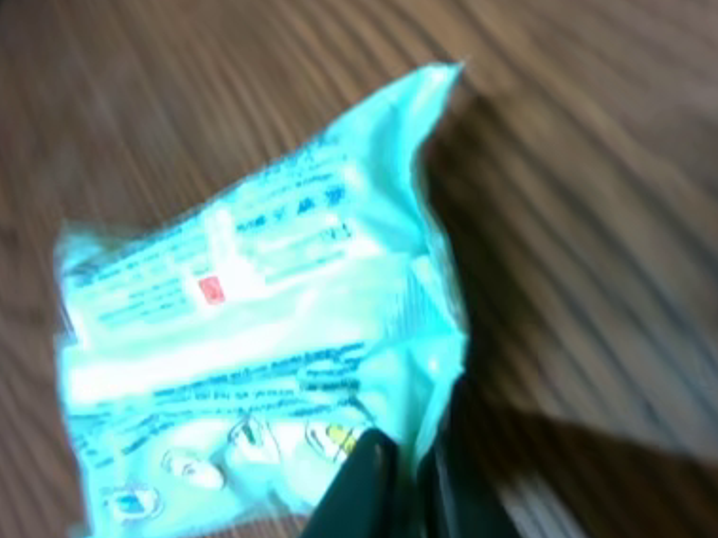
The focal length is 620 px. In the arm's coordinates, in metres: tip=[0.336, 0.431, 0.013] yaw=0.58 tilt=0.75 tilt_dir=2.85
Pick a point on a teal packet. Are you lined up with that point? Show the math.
Teal packet: at (262, 336)
Where the gripper would land, going straight down: (410, 463)
Error right in the picture ≈ -0.028 m
Error up in the picture ≈ 0.019 m
Picture right, in the arm's axes = (cos(yaw), sin(yaw)) = (cos(0.58), sin(0.58)) = (0.836, 0.548)
Picture up, in the arm's axes = (-sin(yaw), cos(yaw)) = (-0.548, 0.836)
Move = error right × picture right + error up × picture up = -0.028 × (0.836, 0.548) + 0.019 × (-0.548, 0.836) = (-0.034, 0.001) m
New position = tip + move = (0.336, 0.431) + (-0.034, 0.001) = (0.302, 0.432) m
Length of the move = √((-0.034)² + 0.001²) = 0.034 m
Lined up (within 0.02 m)? 0.034 ≥ 0.02, so no
